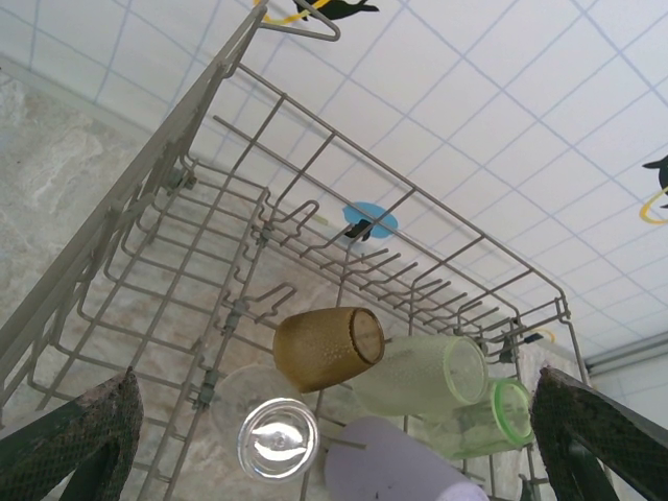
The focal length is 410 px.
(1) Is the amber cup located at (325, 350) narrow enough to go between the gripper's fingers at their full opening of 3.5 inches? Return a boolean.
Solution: True
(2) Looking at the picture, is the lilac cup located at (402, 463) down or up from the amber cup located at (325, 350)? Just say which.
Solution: Down
